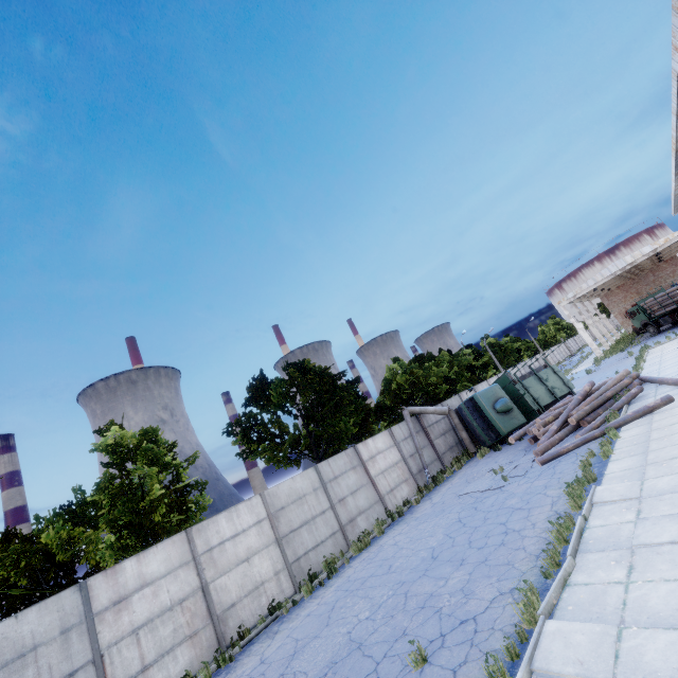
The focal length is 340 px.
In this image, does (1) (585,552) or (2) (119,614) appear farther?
(2) (119,614)

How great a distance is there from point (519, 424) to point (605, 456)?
9219 millimetres

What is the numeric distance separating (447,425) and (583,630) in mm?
18638

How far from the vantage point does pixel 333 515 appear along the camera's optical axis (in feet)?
48.9

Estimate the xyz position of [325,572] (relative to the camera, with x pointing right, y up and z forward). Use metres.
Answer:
(-0.49, -8.73, 12.67)

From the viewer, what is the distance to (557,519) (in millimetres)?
7680

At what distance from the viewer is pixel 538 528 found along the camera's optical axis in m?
8.45

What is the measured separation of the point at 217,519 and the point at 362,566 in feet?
17.7

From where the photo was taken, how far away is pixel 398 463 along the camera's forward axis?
18859 millimetres

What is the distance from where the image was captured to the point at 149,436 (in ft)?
48.5

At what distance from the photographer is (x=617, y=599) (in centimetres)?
517

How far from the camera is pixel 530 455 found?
15094 millimetres

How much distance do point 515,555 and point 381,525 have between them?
8.52 m

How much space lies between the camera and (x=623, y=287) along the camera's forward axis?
54.1m

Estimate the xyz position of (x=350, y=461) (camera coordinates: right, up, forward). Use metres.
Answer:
(0.56, -6.18, 17.11)

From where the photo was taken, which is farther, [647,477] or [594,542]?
[647,477]

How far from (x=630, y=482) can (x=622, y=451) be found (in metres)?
2.73

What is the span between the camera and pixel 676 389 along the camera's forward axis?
46.4 ft

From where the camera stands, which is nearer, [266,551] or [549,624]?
[549,624]

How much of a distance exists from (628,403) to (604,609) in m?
13.5

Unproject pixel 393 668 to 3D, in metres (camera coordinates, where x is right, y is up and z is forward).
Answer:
(0.98, -5.91, 6.07)

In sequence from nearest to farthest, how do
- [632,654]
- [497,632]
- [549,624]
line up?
[632,654] < [549,624] < [497,632]

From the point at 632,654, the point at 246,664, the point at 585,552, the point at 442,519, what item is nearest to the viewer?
the point at 632,654
